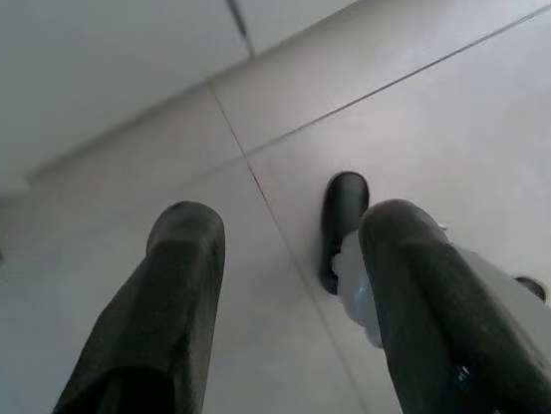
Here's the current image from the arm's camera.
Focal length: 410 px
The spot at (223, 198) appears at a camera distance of 67.0 centimeters.
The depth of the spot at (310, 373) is 68.8 centimeters.
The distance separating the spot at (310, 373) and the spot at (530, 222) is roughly 42.6 centimeters.
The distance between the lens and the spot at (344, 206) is 63.3 centimeters.
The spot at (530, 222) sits 63.5 centimeters from the camera.
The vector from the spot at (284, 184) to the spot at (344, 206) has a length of 10.1 centimeters.
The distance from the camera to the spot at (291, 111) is 63.5 centimeters.
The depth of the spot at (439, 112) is 62.0 centimeters.
